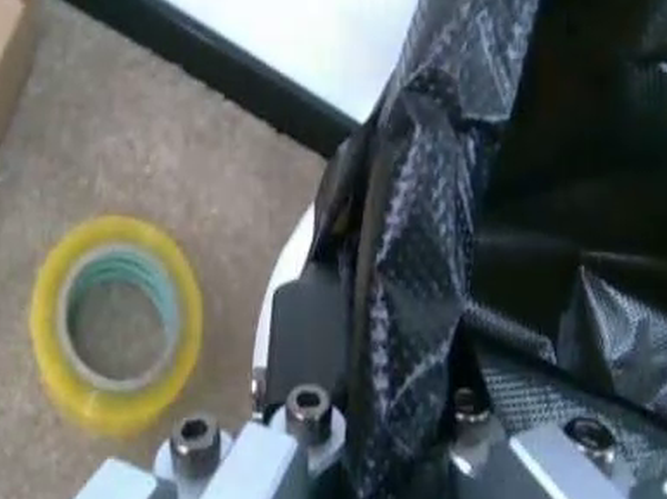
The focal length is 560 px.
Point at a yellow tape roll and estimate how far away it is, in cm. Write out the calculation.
Location: (106, 411)
Endpoints: (30, 326), (201, 326)
Size in pixels = 201 - 30 = 171 px
Real size ≈ 12.1 cm
Distance = focal length * real size / size in pixels = 560 * 12.1 / 171 = 39.6 cm
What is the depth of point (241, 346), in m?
0.489
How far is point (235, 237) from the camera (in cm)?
51.8
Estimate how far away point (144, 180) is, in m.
0.497
